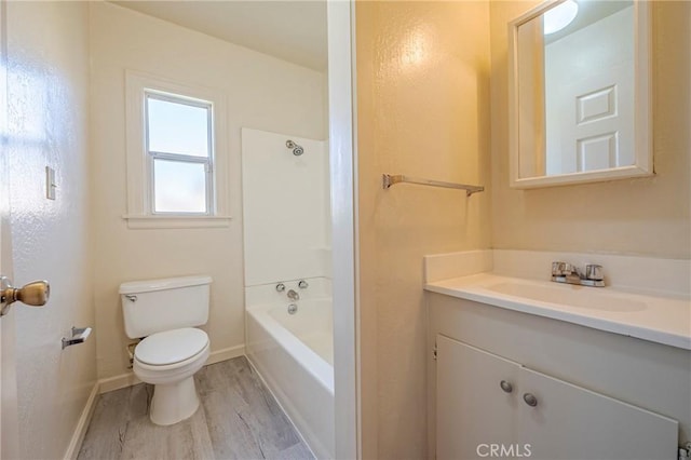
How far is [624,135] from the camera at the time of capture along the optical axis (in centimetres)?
99

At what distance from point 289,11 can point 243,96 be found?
2.33 feet

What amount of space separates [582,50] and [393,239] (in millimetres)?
1080

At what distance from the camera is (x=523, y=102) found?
123cm

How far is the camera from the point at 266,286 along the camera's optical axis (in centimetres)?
235

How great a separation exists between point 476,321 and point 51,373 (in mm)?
1567

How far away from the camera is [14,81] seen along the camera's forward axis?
825mm

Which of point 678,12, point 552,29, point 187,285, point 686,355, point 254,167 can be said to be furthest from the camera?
point 254,167

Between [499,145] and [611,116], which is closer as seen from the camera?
[611,116]

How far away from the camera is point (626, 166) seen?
957 millimetres

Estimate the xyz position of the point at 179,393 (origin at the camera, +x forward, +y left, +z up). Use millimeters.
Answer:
(1539, 921, -909)

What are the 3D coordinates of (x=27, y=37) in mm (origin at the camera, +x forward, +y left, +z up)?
(925, 1062, 644)

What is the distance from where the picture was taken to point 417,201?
1086 mm

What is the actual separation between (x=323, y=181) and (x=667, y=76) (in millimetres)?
2126

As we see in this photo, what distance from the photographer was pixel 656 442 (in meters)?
0.64

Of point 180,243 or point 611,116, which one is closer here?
point 611,116

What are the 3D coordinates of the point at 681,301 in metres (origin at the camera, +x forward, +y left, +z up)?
(0.85, -1.04, -0.22)

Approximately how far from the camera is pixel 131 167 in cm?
187

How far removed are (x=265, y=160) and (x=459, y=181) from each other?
5.43ft

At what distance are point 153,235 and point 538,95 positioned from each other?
239cm

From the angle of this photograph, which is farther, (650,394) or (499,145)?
(499,145)

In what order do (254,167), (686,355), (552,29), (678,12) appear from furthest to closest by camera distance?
1. (254,167)
2. (552,29)
3. (678,12)
4. (686,355)

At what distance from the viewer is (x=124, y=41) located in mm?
1857
